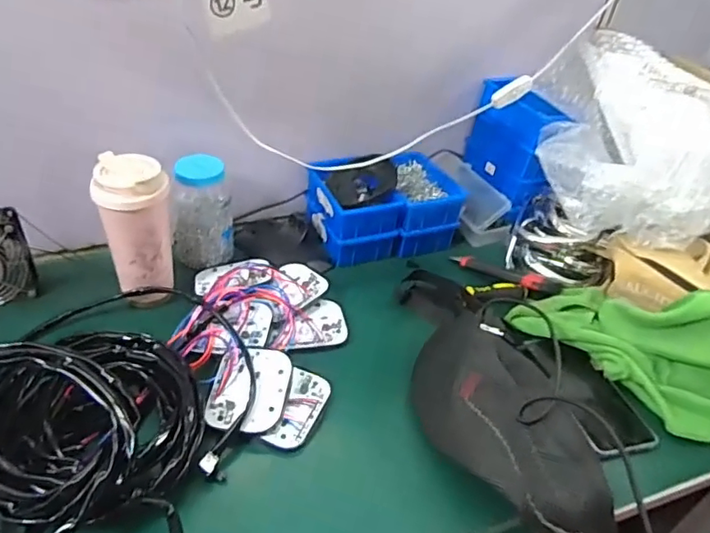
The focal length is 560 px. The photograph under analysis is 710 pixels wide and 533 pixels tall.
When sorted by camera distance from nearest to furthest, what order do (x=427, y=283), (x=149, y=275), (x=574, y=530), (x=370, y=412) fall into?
(x=574, y=530) < (x=370, y=412) < (x=149, y=275) < (x=427, y=283)

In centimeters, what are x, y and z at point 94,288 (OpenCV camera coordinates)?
(-37.6, 3.3, 77.1)

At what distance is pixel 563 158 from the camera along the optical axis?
77.8 centimetres

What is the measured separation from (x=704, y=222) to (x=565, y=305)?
18.2cm

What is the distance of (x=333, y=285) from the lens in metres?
0.807

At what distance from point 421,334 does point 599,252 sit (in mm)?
289

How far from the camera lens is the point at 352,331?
723 millimetres

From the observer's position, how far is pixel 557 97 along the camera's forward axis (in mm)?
823

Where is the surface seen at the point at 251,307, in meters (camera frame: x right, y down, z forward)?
(-0.134, 0.054, 0.705)

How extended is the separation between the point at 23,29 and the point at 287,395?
0.630 meters

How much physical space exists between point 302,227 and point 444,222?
21.3 centimetres

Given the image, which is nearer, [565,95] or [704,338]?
[704,338]

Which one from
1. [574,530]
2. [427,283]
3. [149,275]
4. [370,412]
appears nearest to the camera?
[574,530]

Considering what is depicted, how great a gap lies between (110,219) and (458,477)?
0.482 meters

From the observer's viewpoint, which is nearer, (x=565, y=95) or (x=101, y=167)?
(x=101, y=167)

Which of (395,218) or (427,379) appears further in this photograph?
(395,218)

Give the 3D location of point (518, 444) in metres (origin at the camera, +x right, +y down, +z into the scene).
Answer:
(0.160, 0.178, 0.567)

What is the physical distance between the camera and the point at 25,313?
71.1 centimetres

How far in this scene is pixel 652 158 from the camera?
694 millimetres

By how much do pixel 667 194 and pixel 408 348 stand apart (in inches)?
13.87

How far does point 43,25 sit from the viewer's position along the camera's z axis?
29.92 inches

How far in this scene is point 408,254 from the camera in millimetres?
858

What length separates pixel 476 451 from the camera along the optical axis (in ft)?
1.868
